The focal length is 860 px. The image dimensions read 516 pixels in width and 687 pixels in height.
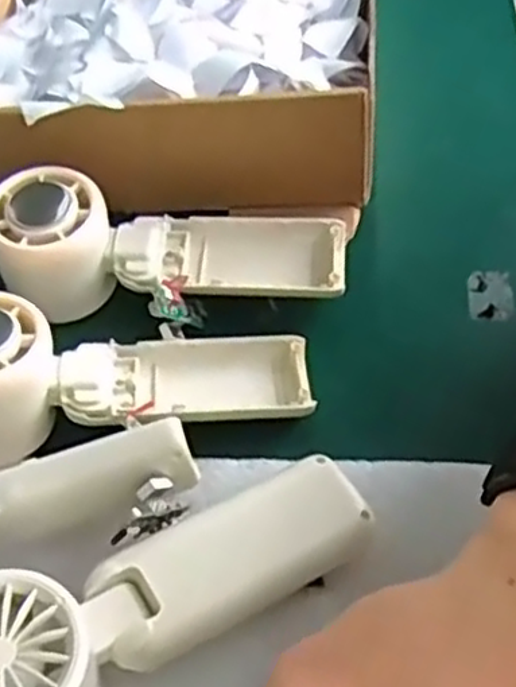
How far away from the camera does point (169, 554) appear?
301mm

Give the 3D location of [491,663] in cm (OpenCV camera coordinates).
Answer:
(5.5, 7.5, 20.6)

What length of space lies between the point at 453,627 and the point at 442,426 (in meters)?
0.16

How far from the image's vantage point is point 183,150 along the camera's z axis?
41.8cm

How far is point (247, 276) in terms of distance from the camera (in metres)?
0.42

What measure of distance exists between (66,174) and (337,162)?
131 millimetres

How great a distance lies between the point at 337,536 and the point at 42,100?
244mm

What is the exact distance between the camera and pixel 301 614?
12.41 inches

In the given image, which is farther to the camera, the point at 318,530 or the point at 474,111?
the point at 474,111

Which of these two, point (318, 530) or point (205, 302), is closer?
point (318, 530)

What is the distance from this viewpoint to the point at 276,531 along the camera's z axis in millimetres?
315

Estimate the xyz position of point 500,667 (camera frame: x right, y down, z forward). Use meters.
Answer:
(0.057, 0.076, 0.206)

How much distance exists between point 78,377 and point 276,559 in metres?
0.12

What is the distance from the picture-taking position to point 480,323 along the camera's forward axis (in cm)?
40.1

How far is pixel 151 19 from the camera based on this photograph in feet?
1.39

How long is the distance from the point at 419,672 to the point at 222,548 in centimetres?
11.4

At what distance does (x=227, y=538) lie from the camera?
0.31m

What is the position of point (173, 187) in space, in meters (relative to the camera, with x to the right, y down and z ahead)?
(-0.044, -0.080, 0.439)

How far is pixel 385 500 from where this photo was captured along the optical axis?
1.124 ft

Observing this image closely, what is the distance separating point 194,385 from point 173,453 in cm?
7.3

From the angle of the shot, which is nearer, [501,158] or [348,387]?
[348,387]

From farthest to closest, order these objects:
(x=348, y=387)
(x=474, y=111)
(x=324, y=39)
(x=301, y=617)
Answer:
(x=474, y=111)
(x=324, y=39)
(x=348, y=387)
(x=301, y=617)

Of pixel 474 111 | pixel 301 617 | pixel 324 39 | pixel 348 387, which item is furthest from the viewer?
pixel 474 111
